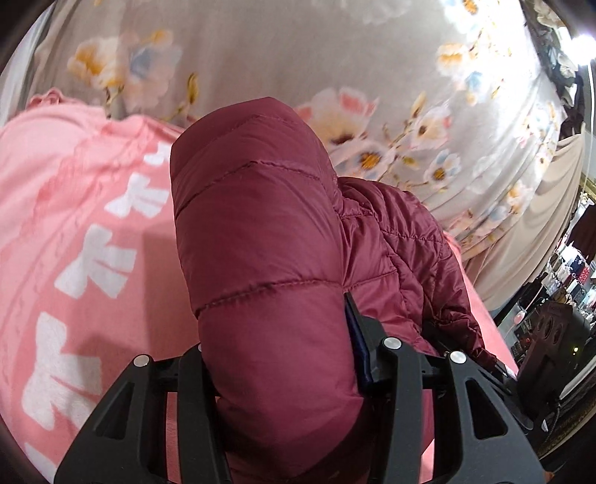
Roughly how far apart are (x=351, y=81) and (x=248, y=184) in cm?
44.2

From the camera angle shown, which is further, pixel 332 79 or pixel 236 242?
pixel 332 79

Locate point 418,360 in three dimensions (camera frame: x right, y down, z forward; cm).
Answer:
(3.9, 3.9, 6.0)

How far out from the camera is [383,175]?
2.143 feet

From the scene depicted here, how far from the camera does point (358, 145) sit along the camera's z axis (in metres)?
0.522

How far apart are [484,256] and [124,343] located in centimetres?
124.1

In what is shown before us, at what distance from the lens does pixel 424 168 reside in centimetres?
63.5

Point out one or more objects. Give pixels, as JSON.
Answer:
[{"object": "folded maroon quilted puffer jacket", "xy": [260, 260]}]

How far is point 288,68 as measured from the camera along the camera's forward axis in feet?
1.140

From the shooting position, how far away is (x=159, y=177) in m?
0.347

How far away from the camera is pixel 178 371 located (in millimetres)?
65

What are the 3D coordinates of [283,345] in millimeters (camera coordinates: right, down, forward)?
(-4, 30, 61)

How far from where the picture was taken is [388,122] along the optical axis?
474 mm

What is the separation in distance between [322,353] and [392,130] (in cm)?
58.3

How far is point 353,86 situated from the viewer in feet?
1.273

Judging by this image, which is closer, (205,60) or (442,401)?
(442,401)

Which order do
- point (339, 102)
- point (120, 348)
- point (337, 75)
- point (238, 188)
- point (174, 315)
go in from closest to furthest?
point (238, 188), point (120, 348), point (174, 315), point (337, 75), point (339, 102)

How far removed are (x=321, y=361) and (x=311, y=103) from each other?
18.72 inches
